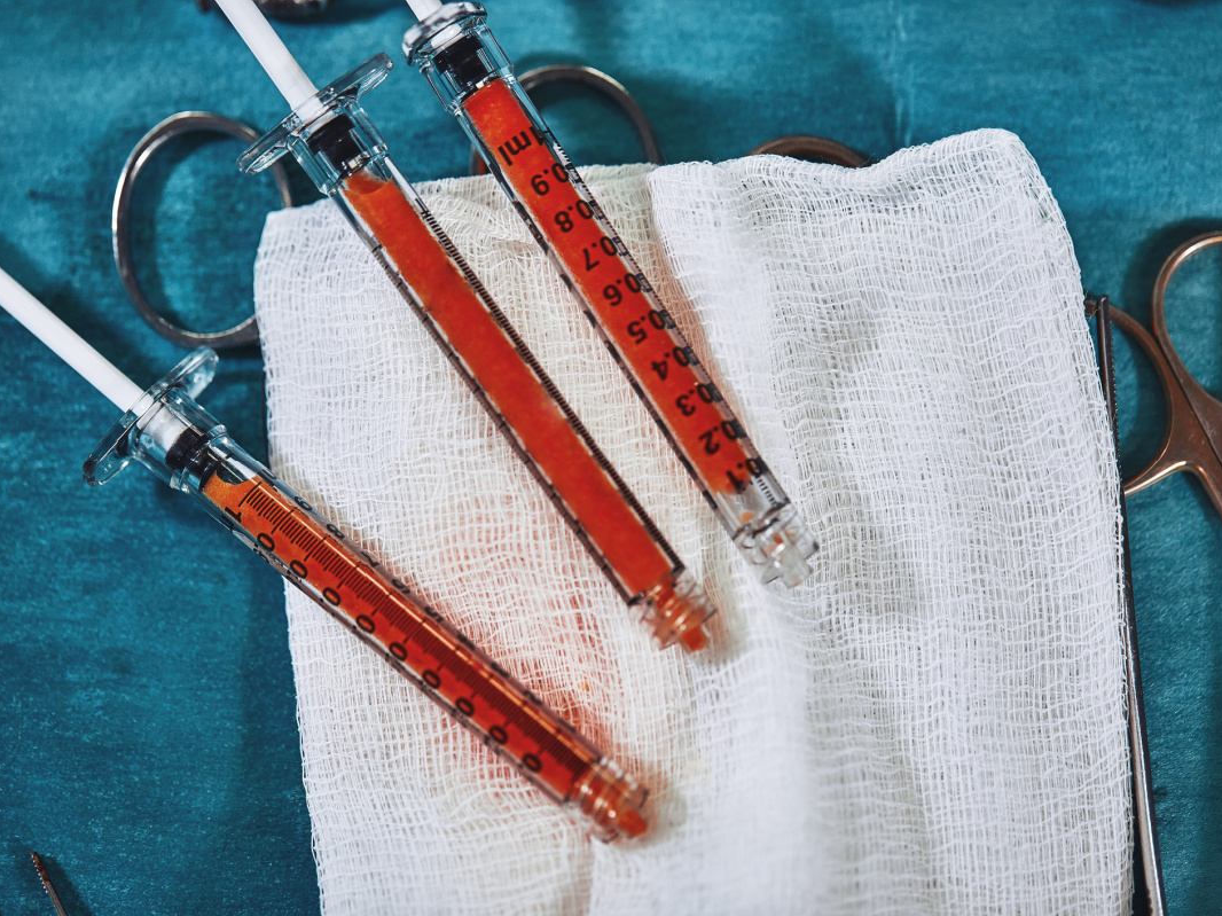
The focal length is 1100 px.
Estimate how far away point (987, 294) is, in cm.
15.2
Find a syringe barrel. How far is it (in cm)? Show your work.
Pixel: (492, 358)
Edge pixels: (318, 118), (698, 647)
Apparent size = sqrt((698 - 318)^2 + (647 - 118)^2) = 651 px
True size ≈ 8.2 cm
Depth = focal length * true size / apparent size = 1100 * 8.2 / 651 = 13.9 cm
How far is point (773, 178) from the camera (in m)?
0.153
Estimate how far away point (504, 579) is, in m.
0.146
